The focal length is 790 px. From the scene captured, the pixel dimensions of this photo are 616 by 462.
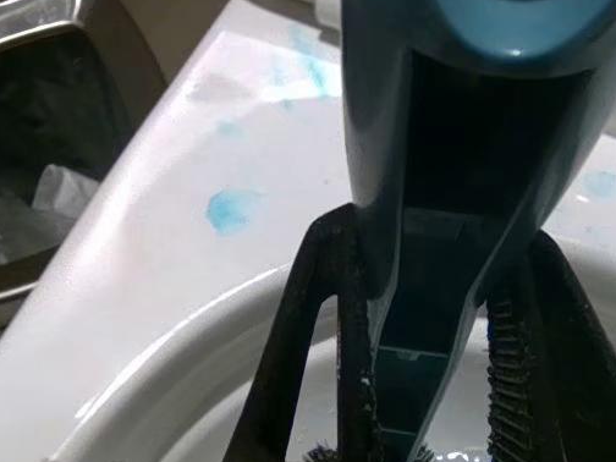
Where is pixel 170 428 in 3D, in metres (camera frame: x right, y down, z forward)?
(-0.054, 0.078, 0.311)

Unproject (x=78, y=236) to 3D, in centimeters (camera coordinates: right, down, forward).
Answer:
(-8.5, 0.2, 29.7)

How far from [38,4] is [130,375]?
1.147 feet

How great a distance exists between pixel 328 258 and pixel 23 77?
0.50 metres

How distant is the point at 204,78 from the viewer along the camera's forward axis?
1.077ft

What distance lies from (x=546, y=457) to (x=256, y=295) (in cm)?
21.0

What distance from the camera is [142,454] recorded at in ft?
1.00

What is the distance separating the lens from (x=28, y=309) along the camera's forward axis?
0.28m

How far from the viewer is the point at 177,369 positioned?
285 millimetres

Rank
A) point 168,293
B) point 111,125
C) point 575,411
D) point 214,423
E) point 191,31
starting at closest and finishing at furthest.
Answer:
point 575,411 < point 168,293 < point 214,423 < point 111,125 < point 191,31

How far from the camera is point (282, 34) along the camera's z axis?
0.34 metres

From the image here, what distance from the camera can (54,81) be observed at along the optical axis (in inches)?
22.47

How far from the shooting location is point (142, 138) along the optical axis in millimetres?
317

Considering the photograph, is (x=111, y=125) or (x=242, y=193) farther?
(x=111, y=125)

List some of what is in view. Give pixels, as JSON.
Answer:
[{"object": "toilet brush", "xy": [494, 16]}]

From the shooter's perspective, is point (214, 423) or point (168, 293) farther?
point (214, 423)

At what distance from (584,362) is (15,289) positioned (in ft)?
1.31

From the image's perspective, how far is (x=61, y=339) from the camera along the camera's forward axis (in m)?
0.28
